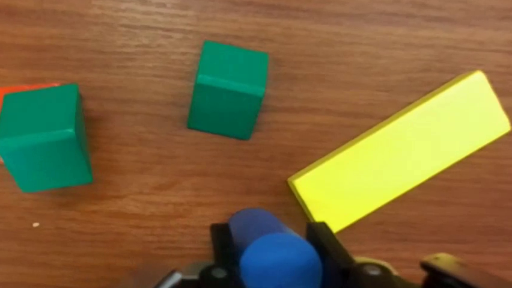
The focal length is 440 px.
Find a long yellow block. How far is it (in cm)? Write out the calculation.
Location: (455, 120)
Opposite edges: (304, 209), (496, 96)
Span in the image = sqrt((496 - 304)**2 + (209 - 96)**2) = 223 px
Physical span ~ 9.4 cm
Depth = focal length * physical span / span in the image = 440 * 9.4 / 223 = 18.5 cm
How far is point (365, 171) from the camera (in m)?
0.195
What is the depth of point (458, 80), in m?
0.190
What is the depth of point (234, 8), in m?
0.202
